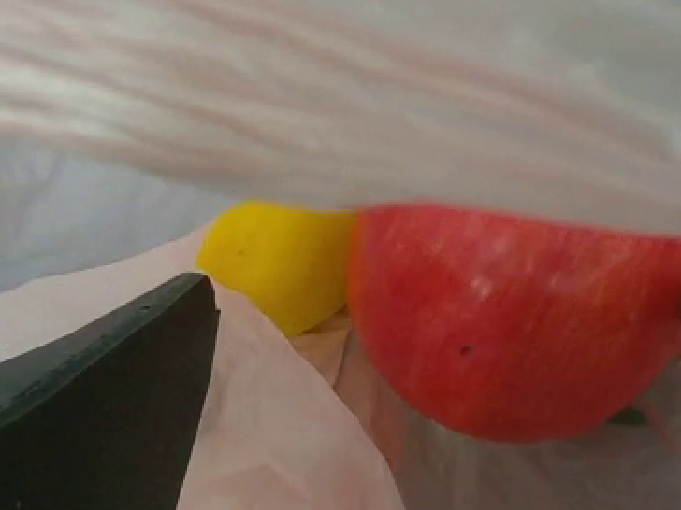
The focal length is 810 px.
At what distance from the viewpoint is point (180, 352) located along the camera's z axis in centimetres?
13.6

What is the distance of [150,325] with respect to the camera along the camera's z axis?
0.12m

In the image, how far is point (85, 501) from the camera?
0.343 feet

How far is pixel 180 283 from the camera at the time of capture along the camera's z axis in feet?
0.47

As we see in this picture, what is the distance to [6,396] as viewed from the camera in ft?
0.31

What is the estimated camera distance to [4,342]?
29.4cm

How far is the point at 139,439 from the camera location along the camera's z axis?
0.12 m

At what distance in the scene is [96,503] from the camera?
0.11m

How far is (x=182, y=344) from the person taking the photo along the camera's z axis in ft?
0.45
